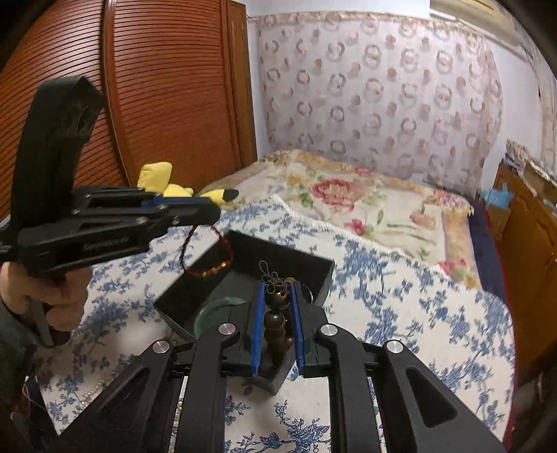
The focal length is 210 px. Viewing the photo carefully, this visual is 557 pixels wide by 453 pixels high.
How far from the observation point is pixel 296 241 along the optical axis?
0.314 metres

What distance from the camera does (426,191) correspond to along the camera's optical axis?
985 millimetres

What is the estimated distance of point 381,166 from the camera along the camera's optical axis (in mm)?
1757

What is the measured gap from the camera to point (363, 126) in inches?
63.96

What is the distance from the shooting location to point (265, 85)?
180.2cm

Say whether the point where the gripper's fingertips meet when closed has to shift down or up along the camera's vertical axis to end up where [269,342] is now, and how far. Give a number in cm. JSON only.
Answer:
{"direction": "down", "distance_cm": 3.4}

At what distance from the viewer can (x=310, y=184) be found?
1.095m

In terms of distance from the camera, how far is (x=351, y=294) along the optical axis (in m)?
0.234

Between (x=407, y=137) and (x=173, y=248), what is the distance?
6.338 feet

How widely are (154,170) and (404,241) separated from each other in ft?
2.929

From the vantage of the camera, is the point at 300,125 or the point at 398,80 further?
the point at 300,125

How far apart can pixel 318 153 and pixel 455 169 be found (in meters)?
1.365

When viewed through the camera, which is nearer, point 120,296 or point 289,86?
point 120,296

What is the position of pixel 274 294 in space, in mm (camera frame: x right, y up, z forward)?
(-2, -33, 118)

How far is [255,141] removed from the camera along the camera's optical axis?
6.991 ft

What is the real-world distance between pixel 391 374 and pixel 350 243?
0.679 m

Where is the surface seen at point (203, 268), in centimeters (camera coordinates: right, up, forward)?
(-8.0, -3.6, 22.2)

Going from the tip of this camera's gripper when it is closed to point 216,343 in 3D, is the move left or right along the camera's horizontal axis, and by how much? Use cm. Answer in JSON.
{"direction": "left", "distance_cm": 2.4}

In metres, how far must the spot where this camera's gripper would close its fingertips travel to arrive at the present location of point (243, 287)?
0.133

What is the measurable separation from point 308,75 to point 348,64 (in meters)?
0.394

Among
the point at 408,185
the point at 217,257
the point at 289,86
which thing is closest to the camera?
the point at 217,257

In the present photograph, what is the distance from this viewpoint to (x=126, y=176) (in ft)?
2.386

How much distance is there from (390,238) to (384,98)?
142.1cm

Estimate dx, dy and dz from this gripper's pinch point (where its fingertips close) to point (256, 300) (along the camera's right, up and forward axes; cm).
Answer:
(-1.1, 0.5, -2.8)

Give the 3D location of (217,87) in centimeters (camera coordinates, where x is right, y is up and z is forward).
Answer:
(-33.4, 82.2, 95.8)

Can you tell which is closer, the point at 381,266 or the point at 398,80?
the point at 381,266

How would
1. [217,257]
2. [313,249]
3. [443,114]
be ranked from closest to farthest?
[217,257] < [313,249] < [443,114]
